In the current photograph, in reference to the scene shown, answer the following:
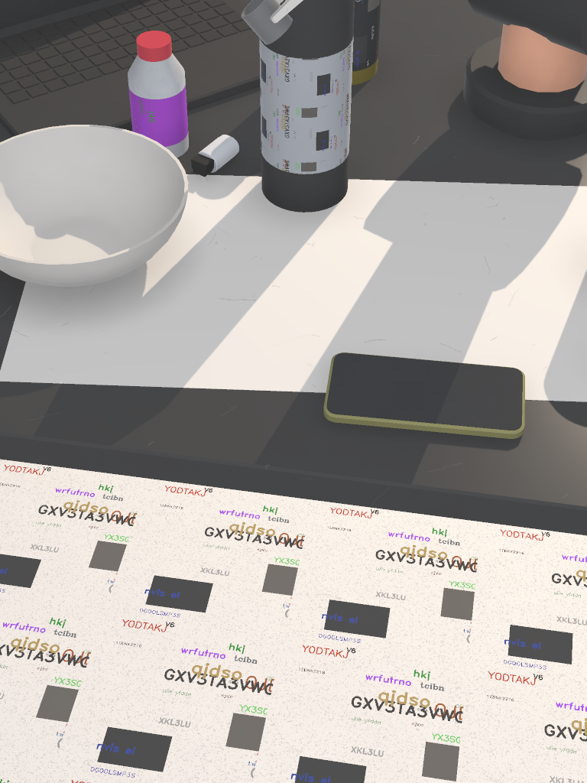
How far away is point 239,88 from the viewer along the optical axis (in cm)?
134.0

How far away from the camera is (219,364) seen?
3.513 ft

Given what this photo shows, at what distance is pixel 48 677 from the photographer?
178.4 cm

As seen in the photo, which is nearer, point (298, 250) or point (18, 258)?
point (18, 258)

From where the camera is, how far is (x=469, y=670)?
1.793 metres

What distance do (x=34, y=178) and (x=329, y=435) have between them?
0.375m

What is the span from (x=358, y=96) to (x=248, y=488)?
0.492m

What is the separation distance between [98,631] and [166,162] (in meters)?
0.847

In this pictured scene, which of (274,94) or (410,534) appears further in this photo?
(410,534)

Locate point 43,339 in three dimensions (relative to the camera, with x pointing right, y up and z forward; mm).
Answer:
(-194, 40, 1090)

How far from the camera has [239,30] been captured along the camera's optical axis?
4.615 feet

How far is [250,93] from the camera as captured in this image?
1.346 metres

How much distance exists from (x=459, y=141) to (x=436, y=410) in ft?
1.188

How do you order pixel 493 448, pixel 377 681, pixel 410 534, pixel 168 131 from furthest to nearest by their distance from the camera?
pixel 410 534, pixel 377 681, pixel 168 131, pixel 493 448

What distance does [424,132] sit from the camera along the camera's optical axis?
129.9cm

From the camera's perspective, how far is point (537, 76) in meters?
1.274

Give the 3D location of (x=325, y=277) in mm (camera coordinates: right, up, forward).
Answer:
(27, 93, 1146)

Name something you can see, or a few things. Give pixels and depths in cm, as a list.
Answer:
- phone (426, 395): 103.5 cm
- bowl (85, 203): 120.5 cm
